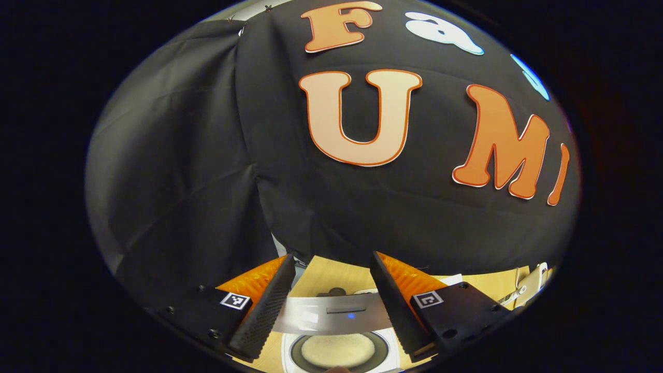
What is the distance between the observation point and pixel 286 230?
34.44 inches

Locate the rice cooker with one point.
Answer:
(333, 331)

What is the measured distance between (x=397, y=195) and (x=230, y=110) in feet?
2.275

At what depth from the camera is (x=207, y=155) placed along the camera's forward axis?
0.454m

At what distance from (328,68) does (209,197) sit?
2.059 ft

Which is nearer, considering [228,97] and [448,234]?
[448,234]

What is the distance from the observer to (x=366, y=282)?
48.3 cm

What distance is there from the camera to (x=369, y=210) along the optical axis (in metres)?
0.534

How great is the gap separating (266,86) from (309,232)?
2.612 feet

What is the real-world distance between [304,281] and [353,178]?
45.1 cm

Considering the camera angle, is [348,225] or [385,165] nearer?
[385,165]

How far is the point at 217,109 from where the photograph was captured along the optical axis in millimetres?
433

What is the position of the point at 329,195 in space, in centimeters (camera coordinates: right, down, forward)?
(-0.4, 2.6, 59.7)

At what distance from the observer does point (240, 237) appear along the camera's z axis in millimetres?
650

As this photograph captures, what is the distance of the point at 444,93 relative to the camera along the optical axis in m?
0.258

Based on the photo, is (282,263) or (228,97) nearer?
(282,263)

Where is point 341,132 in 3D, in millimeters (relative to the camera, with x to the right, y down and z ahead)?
(30, -188, 456)

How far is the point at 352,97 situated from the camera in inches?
15.07
